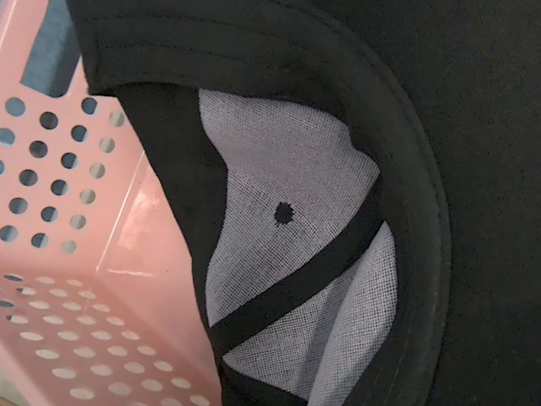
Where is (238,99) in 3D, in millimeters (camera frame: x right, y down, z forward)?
(-9, -32, 182)

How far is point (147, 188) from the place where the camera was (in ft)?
1.040

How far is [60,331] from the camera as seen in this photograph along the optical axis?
246mm

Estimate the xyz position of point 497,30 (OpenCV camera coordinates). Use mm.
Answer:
(50, -36, 107)

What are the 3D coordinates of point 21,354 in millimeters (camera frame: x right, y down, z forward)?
(-92, 56, 213)

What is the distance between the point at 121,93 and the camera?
0.207 metres

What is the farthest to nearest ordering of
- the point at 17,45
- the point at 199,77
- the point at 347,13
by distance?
the point at 17,45
the point at 199,77
the point at 347,13

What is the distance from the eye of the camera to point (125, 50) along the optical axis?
0.192 meters

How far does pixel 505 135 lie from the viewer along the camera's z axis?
4.10 inches

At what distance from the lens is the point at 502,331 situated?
3.90 inches

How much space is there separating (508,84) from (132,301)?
244mm

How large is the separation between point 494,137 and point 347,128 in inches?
2.20

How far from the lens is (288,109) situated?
0.173m

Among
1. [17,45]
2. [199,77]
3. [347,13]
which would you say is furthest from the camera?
[17,45]

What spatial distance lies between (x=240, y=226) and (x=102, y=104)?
14.4 cm

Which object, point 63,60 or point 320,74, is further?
point 63,60

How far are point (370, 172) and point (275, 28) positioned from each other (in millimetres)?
48

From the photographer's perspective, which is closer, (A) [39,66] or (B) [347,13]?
(B) [347,13]

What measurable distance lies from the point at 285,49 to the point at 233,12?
2.0 cm

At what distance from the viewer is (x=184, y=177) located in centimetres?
20.2

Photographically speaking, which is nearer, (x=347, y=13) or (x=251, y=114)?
(x=347, y=13)

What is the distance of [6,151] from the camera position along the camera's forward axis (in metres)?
0.281

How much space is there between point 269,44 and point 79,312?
174mm
